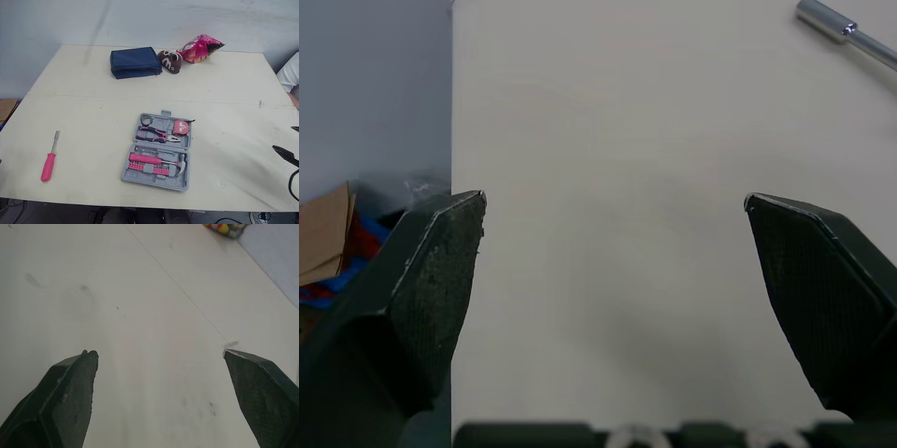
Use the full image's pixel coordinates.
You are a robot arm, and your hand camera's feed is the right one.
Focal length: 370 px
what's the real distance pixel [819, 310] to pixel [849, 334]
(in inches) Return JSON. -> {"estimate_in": 0.3}
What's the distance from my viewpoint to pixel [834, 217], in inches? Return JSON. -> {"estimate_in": 2.8}
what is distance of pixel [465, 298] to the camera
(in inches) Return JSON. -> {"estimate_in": 3.2}
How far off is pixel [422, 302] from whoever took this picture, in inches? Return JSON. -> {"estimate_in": 2.4}
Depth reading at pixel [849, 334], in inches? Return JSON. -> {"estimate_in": 2.4}
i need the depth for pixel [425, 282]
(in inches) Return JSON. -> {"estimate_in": 2.5}
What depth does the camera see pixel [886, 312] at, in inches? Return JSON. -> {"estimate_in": 2.2}
